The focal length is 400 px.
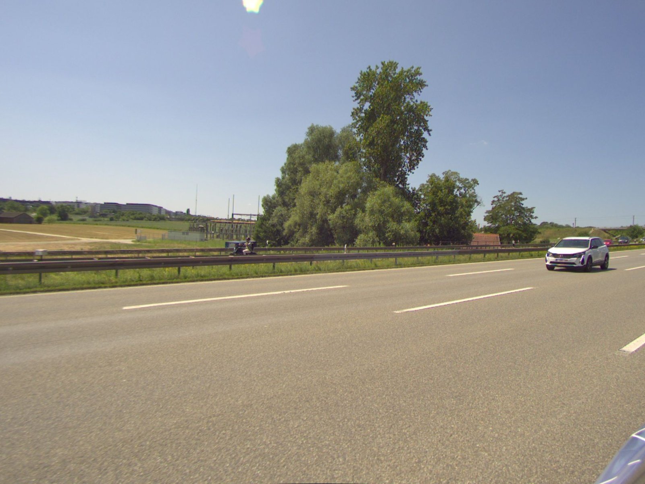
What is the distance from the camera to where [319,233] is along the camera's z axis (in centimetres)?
5428

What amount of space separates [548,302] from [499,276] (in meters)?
6.25

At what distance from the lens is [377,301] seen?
937cm

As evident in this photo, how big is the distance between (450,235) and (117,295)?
59.6 metres

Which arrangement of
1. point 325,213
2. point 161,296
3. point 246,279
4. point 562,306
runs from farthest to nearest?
1. point 325,213
2. point 246,279
3. point 161,296
4. point 562,306

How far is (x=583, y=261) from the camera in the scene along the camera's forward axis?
1842 cm

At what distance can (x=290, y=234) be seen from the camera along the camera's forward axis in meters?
74.2

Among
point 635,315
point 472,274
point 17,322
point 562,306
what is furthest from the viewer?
point 472,274

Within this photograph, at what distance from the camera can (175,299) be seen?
961 cm

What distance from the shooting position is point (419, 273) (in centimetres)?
1707

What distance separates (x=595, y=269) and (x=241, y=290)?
16.8 m

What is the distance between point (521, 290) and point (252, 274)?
9.27 meters

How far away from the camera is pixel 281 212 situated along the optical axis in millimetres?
70227

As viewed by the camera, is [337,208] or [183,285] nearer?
[183,285]

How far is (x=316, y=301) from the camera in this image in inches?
364

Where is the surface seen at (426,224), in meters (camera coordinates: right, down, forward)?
(17.38, -2.91, 66.54)

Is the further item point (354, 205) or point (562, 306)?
point (354, 205)

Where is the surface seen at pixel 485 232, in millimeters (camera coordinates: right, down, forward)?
(30783, -1751, 75499)

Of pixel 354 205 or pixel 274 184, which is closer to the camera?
pixel 354 205

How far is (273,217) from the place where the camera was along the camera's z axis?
71.3 m

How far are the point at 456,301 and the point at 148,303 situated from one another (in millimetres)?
7102

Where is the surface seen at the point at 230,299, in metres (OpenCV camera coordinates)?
(-2.19, 1.32, 9.60)

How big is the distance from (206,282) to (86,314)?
5.55 metres
